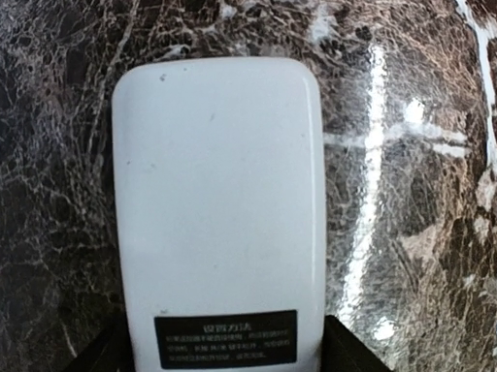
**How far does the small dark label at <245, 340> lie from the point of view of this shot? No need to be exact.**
Roughly 8cm

